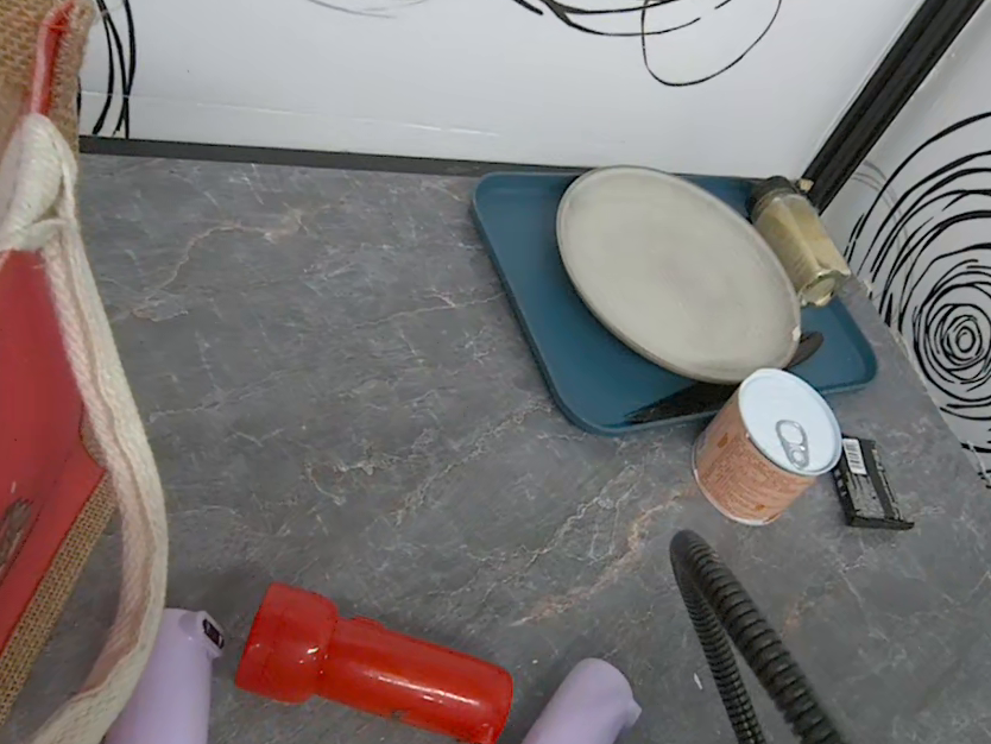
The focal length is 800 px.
Where should a robot be, right or left of the red flashlight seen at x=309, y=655, to push it away from the side edge of the picture it's nearest? left
If this photo were printed and then turned round through a half circle, which side would the red flashlight be on, left or right? right
